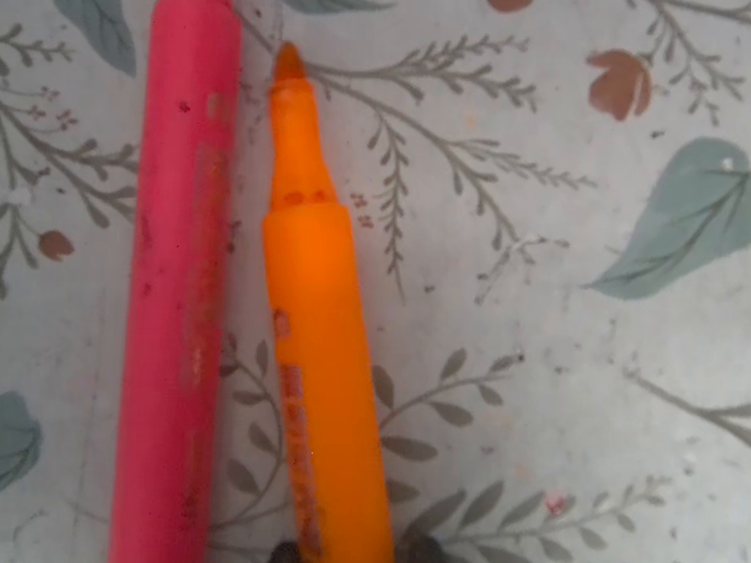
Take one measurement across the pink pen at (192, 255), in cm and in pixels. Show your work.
Real size ≈ 1.4 cm
Edges: (133, 251), (226, 258)
Size in the image = sqrt((226 - 133)^2 + (258 - 251)^2) = 93 px
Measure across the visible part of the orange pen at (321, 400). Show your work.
Real size ≈ 1.4 cm
Edges: (283, 405), (373, 394)
Size in the image = sqrt((373 - 283)^2 + (405 - 394)^2) = 91 px
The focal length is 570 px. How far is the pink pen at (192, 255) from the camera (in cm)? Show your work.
Depth = focal length * real size / size in the image = 570 * 1.4 / 93 = 8.6 cm
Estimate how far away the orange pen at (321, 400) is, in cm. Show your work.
Depth = focal length * real size / size in the image = 570 * 1.4 / 91 = 8.8 cm
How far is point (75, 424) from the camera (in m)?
0.10
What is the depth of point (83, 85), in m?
0.10
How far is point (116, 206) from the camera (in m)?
0.10
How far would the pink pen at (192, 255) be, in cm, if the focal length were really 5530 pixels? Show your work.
Depth = focal length * real size / size in the image = 5530 * 1.4 / 93 = 83.2 cm
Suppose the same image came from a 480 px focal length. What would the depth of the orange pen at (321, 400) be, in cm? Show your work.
Depth = focal length * real size / size in the image = 480 * 1.4 / 91 = 7.4 cm
